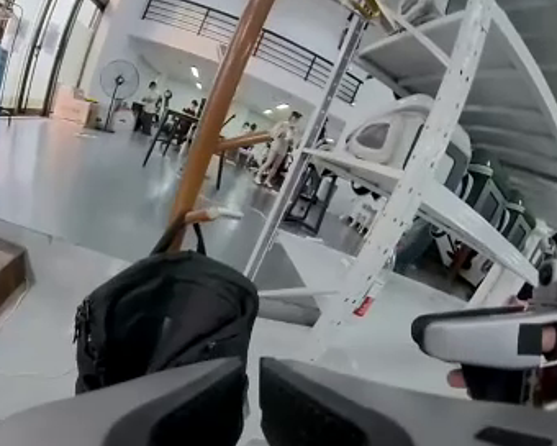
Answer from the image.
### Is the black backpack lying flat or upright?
Upright

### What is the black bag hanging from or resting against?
The black bag is at the brown wooden pole.

### Guess how far the rack pole at <248, 53> is from the lens. Round it.
approximately 28 cm

### camera to the backpack at <163, 325> distance pls
Round it.
approximately 32 cm

### Can you tell how far the surface at <46, 264> is from the camera? Round it.
approximately 87 cm

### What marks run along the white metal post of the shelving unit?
A row of small holes

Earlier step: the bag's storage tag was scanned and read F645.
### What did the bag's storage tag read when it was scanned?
The bag's storage tag read F645.

